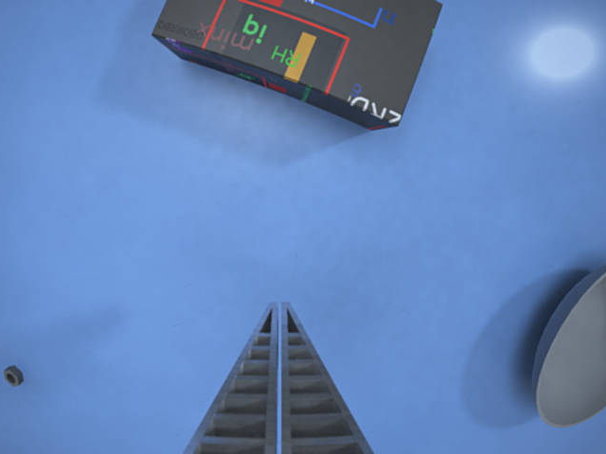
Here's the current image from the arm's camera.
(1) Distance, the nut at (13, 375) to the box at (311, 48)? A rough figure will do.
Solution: That's roughly 32 centimetres.
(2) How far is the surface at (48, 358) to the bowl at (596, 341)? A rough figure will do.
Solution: It's about 46 centimetres.
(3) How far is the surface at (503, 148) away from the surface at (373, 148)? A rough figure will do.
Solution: About 9 centimetres.
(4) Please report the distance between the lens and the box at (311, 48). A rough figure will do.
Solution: Approximately 14 centimetres.
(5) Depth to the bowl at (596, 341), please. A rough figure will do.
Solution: 24 centimetres, roughly.
